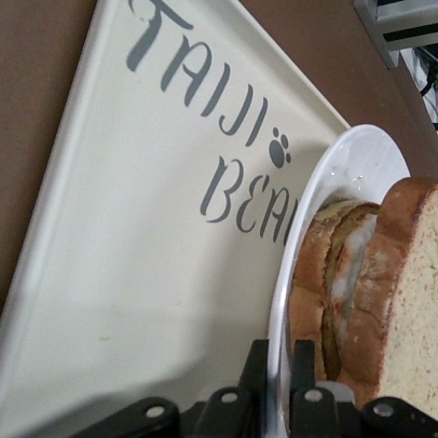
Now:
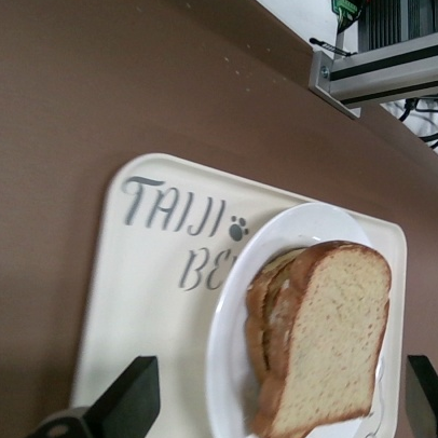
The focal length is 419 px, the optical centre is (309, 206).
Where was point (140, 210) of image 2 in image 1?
[154, 56]
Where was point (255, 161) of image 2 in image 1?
[301, 64]
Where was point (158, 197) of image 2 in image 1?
[181, 48]
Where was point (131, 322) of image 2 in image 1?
[117, 255]
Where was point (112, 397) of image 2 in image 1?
on the gripper
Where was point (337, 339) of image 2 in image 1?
[428, 323]
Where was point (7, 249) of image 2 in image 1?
out of view
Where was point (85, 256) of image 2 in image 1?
[44, 94]
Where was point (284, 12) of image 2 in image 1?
out of view
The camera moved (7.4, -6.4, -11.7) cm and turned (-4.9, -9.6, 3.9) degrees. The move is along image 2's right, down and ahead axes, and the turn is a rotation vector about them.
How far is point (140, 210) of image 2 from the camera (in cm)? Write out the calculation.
Same point in image 1: (154, 56)
Lens distortion: small
With the camera's turn undone = (154, 56) rotated by (4.9, 9.6, -3.9) degrees = (215, 31)
Parallax in y = 31 − 210 = -179 px
Pixels from centre = 31 − 206 = -175 px
Depth = (focal length × move down − pixels from centre × move ahead) ÷ parallax = (419 × (-6.4) − (-175) × (-11.7)) ÷ (-179) = (-2681.6 − 2047.5) ÷ (-179) = -4729.1 ÷ (-179) = 26.4 cm
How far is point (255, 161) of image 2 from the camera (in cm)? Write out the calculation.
Same point in image 1: (301, 64)
Lens distortion: small
With the camera's turn undone = (301, 64) rotated by (4.9, 9.6, -3.9) degrees = (361, 20)
Parallax in y = 20 − 161 = -141 px
Pixels from centre = 20 − 206 = -186 px
Depth = (focal length × move down − pixels from centre × move ahead) ÷ parallax = (419 × (-6.4) − (-186) × (-11.7)) ÷ (-141) = (-2681.6 − 2176.2) ÷ (-141) = -4857.8 ÷ (-141) = 34.5 cm
